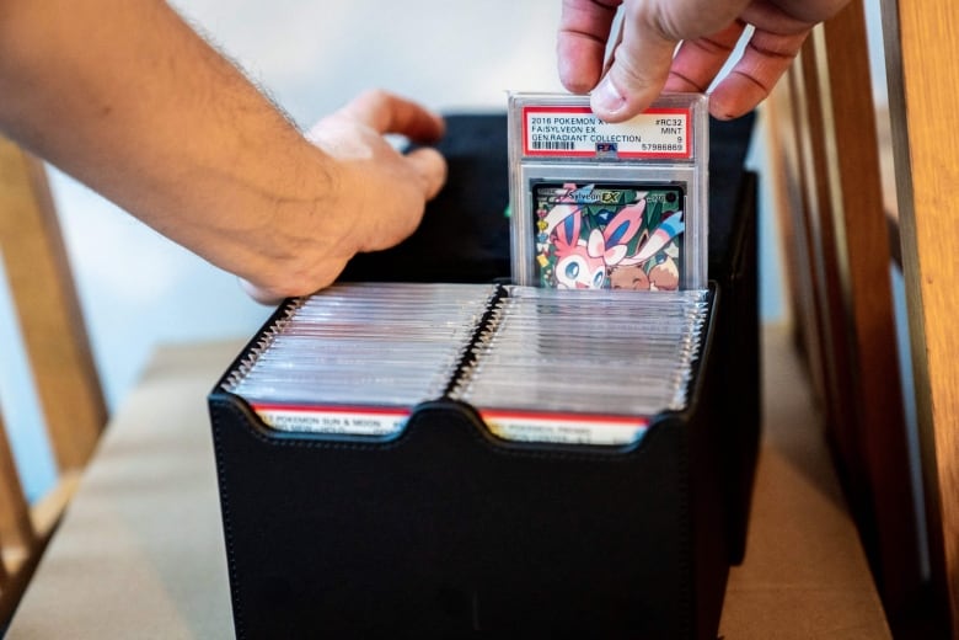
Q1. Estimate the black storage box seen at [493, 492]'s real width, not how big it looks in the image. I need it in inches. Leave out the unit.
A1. 7.8

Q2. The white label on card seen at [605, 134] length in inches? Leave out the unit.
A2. 2.7

